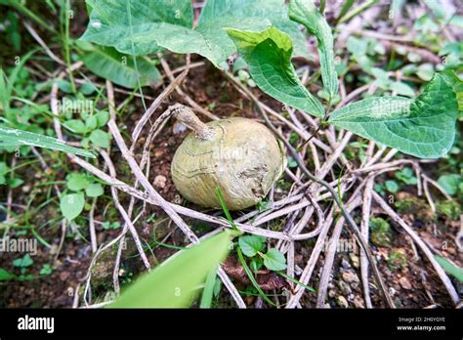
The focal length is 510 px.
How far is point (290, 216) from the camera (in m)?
0.459
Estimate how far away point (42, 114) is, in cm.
51.7
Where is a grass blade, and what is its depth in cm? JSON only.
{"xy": [177, 276], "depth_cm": 31.8}
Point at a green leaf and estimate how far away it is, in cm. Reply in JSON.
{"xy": [405, 120], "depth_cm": 40.8}
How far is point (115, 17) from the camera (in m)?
0.454
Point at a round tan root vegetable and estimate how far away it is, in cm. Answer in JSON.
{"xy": [226, 160], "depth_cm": 41.5}
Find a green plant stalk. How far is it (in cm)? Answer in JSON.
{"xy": [252, 276], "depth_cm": 41.8}
